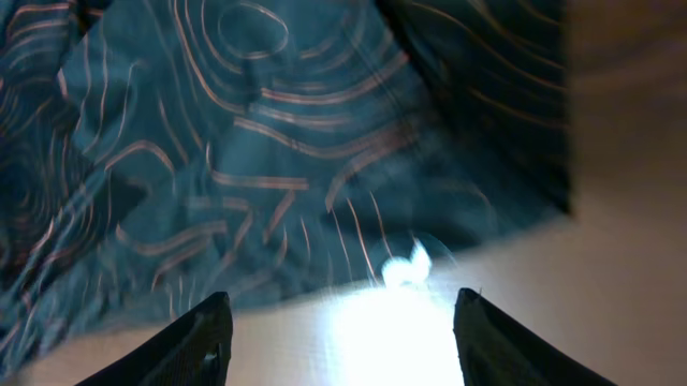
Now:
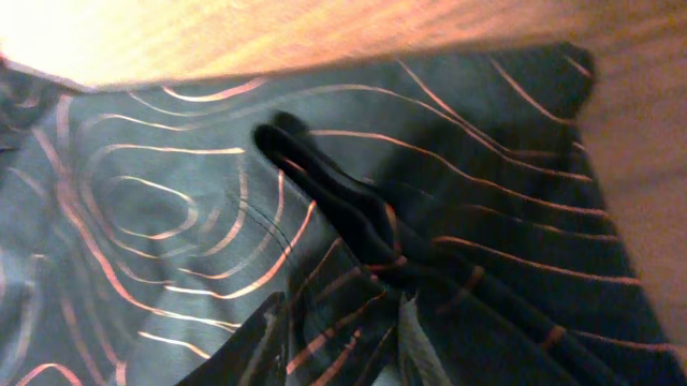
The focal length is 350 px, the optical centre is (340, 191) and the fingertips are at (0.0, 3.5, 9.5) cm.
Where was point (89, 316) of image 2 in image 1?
[179, 107]
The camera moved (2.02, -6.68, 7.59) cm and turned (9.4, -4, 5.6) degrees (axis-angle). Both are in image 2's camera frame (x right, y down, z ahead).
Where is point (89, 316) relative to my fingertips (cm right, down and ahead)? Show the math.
Same point in image 1: (179, 107)
Lens distortion: small
Without the rotation = (179, 107) rotated by (-9.4, 4, -5.6) degrees = (207, 181)
Disparity in y = 181 − 316 = -135 px
Pixels from centre = 181 − 191 = -10 px
Depth = (focal length × move down − pixels from centre × move ahead) ÷ disparity = (350 × (-6.68) − (-10) × 7.59) ÷ (-135) = (-2338 − (-75.9)) ÷ (-135) = -2262.1 ÷ (-135) = 16.8 cm
Right of the camera ≈ -12.2 cm
Down from the camera ≈ 6.1 cm
Offset = (right, down, depth) − fingertips = (-12.2, 6.1, 16.8) − (0.0, 3.5, 9.5) = (-12.2, 2.6, 7.3) cm
Between the fingers? no
